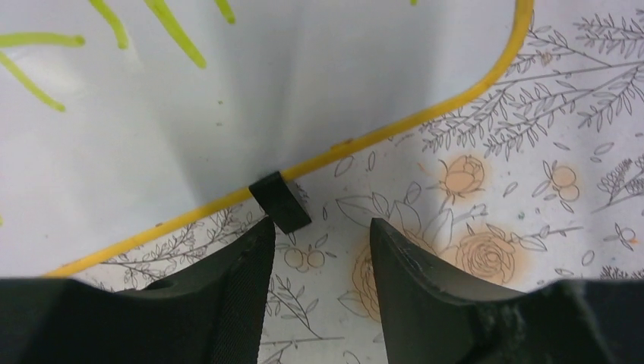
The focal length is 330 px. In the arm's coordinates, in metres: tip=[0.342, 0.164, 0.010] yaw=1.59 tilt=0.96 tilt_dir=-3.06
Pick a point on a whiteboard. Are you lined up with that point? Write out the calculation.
Whiteboard: at (173, 96)
Spot straight below the gripper: (324, 225)
Error right in the picture ≈ -0.037 m
Error up in the picture ≈ 0.039 m
Picture right, in the arm's axes = (cos(yaw), sin(yaw)) = (cos(1.59), sin(1.59)) = (-0.019, 1.000)
Picture up, in the arm's axes = (-sin(yaw), cos(yaw)) = (-1.000, -0.019)
Move = error right × picture right + error up × picture up = -0.037 × (-0.019, 1.000) + 0.039 × (-1.000, -0.019) = (-0.038, -0.038) m
Goal = tip + move = (0.342, 0.164) + (-0.038, -0.038) = (0.304, 0.126) m
Distance to move = √((-0.038)² + (-0.038)²) = 0.054 m
Lined up (within 0.02 m)? 0.054 ≥ 0.02, so no
